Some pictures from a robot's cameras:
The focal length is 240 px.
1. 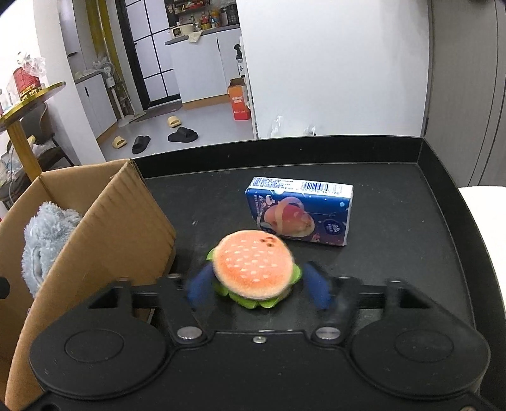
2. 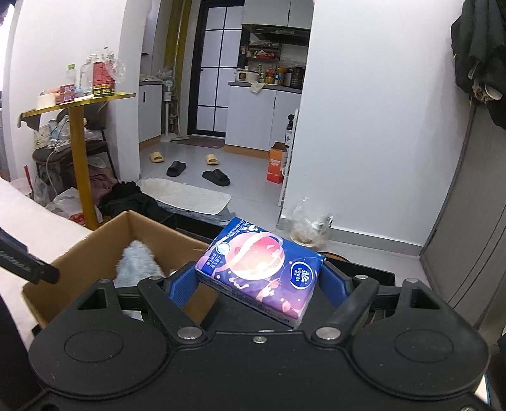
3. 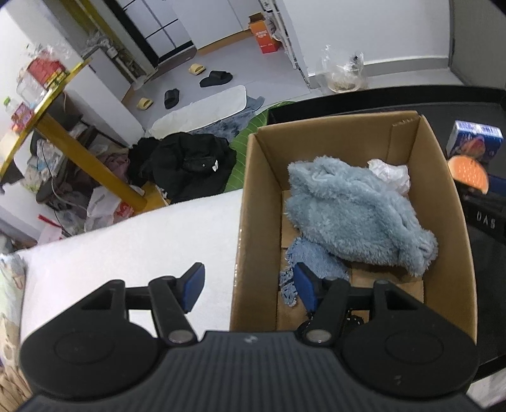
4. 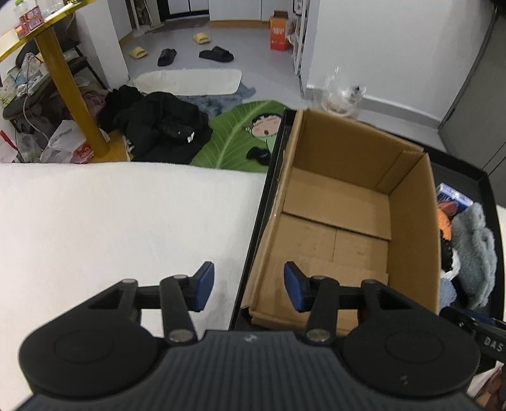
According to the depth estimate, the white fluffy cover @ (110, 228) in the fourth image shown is 25 centimeters from the camera.
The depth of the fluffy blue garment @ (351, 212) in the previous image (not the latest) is 14 centimeters.
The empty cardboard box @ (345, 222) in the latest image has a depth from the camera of 25 centimeters.
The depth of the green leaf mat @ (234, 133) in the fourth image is 93 centimeters.
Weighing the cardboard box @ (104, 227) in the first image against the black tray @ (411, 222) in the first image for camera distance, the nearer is the cardboard box.
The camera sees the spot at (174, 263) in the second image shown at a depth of 28 centimeters.
